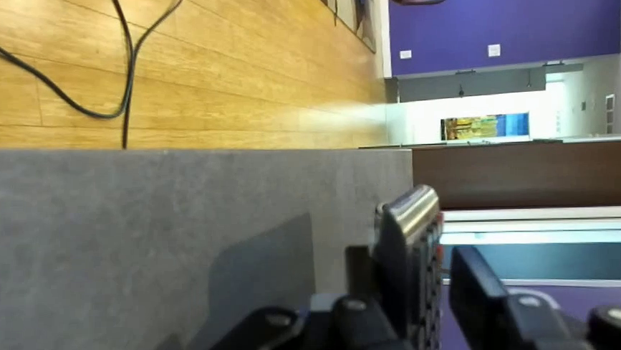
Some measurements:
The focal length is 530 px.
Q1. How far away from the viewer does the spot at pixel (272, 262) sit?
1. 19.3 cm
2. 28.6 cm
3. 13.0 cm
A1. 1

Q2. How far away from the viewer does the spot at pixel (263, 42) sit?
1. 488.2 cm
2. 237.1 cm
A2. 2

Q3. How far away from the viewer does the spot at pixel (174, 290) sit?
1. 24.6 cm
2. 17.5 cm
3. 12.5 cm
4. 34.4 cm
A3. 3

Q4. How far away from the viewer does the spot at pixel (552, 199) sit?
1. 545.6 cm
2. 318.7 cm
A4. 2

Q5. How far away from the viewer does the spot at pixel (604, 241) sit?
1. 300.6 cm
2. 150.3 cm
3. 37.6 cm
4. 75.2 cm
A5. 1

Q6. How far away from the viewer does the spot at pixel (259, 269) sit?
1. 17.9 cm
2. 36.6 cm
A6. 1

